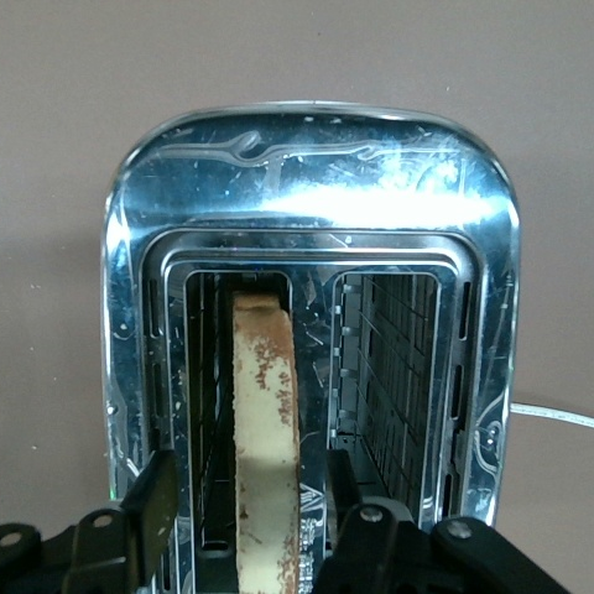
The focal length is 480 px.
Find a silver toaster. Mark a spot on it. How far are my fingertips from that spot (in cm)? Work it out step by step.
Where the fingertips would meet: at (249, 473), depth ≈ 16.4 cm
Silver toaster: at (370, 215), depth ≈ 16.0 cm
Ahead = object depth − fingertip depth = 16.0 − 16.4 = -0.4 cm
Right of the fingertips ≈ 4.1 cm
Down from the fingertips ≈ -8.7 cm
Straight-line distance = √(ahead² + right² + down²) = √((-0.4)² + 4.1² + (-8.7)²) = 9.6 cm
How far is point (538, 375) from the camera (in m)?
0.36
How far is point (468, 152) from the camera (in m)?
0.16
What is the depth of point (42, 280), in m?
0.34
